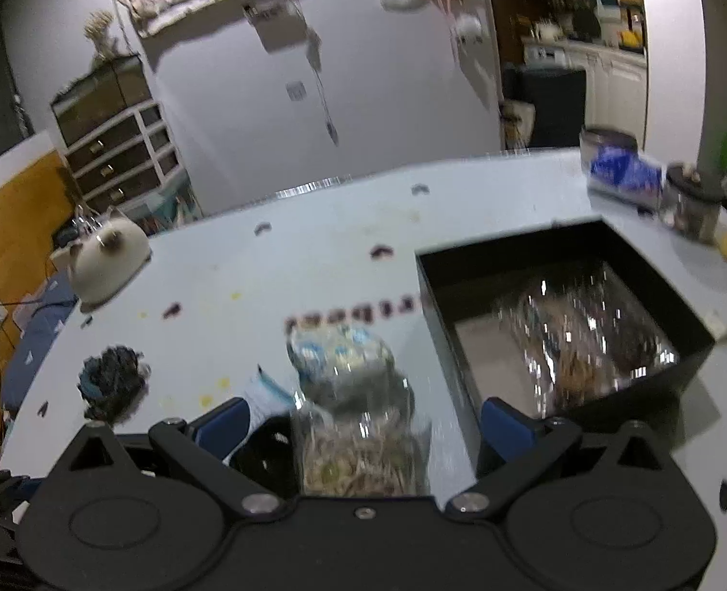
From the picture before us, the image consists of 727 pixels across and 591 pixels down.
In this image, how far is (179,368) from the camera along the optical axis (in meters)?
0.364

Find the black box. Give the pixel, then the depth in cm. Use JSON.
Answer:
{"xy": [474, 276], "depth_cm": 32.9}

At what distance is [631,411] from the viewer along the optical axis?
0.629ft

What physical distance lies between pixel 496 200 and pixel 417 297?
23.6 centimetres

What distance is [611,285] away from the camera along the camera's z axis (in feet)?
0.967

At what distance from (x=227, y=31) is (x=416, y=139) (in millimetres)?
768

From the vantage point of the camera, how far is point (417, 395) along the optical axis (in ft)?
0.929

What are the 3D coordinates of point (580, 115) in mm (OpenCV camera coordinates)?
(889, -756, 1142)

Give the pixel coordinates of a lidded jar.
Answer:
(691, 204)

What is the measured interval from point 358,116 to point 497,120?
1.643 ft

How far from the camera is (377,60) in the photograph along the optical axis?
3.260 ft

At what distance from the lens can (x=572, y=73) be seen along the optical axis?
1.023 meters

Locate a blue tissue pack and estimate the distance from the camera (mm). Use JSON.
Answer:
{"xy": [621, 175], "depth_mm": 412}

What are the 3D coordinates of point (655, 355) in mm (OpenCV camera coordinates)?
(247, 48, 225)

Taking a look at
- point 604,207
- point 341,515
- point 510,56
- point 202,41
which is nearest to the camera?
point 341,515

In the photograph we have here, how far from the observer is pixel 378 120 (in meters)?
1.131

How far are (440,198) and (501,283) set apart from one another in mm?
236

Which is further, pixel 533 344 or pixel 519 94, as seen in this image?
pixel 519 94

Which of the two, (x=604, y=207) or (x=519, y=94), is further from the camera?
(x=519, y=94)

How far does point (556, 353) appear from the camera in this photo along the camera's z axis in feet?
0.869
